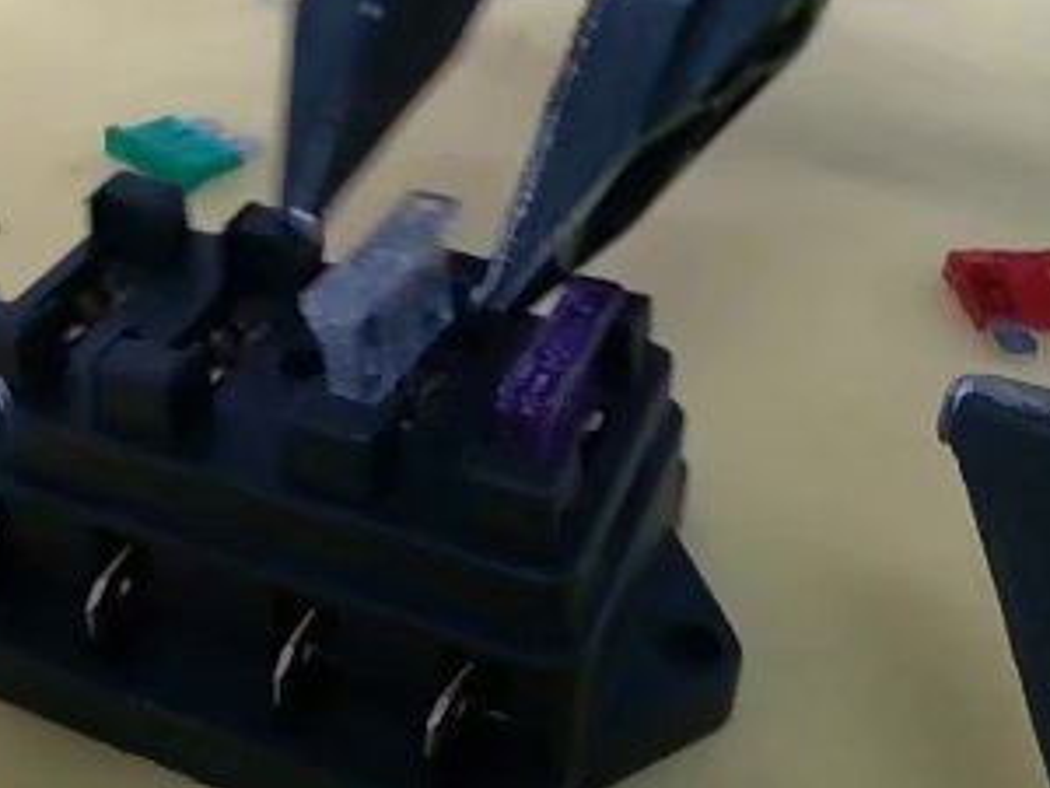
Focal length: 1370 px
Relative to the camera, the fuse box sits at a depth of 11.8 cm.
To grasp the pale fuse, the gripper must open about 1.1 cm.
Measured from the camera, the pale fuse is 12.1 cm away.
